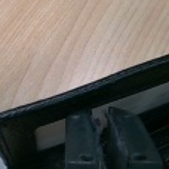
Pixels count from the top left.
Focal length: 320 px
Q1. Point (163, 83) — depth? [mm] Leave out the unit.
A1. 124

Q2. What distance separates point (128, 141) from the camera? [mm] Leave out the unit.
A2. 85

Q3. Is the camera closer to point (76, 97) than to point (128, 40)?
A3. Yes.

Q4. Now find how far point (128, 141) is from point (43, 28). [mm] Leave out the unit.
A4. 163

Q5. Estimate the distance between the camera and point (43, 28). [mm] Leave out the unit.
A5. 233

Q6. What distance is point (71, 110) from the camera at? [mm] Leave out the unit.
A6. 99

Q7. From where this photo was taken, how far away is point (86, 36)? [mm] Leave out the unit.
A7. 232

